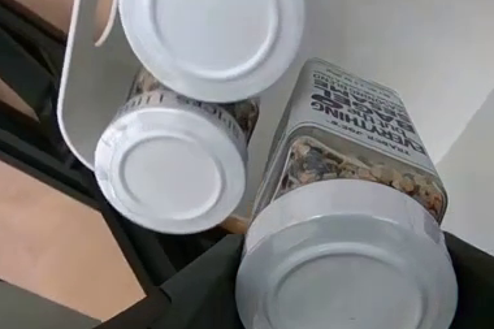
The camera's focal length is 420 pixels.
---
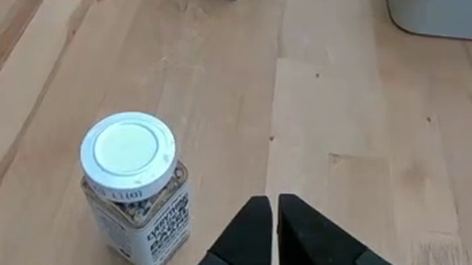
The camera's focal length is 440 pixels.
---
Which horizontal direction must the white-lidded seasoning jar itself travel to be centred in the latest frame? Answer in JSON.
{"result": "right"}

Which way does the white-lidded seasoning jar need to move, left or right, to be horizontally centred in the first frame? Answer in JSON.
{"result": "left"}

